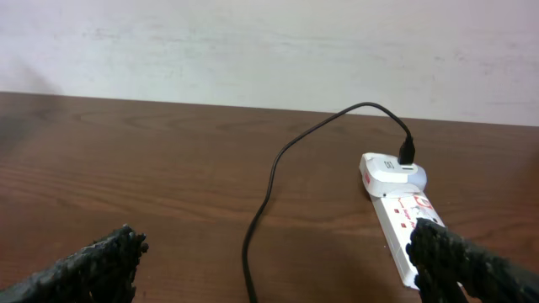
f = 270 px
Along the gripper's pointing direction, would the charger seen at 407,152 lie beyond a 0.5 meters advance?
No.

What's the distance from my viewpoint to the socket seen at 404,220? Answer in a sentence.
Seen from the camera, the socket seen at 404,220 lies at a depth of 0.298 meters.

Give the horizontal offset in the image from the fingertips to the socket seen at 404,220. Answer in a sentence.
Measured left/right from the fingertips, the socket seen at 404,220 sits 0.150 meters to the right.

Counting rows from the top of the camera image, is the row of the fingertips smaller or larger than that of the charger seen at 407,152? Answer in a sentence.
The row number is larger for the fingertips.

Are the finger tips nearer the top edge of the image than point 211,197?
No.

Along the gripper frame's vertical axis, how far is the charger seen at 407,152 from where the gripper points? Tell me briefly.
The gripper should go 0.070 meters down.

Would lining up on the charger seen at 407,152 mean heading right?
Yes.

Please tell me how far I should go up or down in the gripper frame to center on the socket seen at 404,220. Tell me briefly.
Move 0.123 meters down.

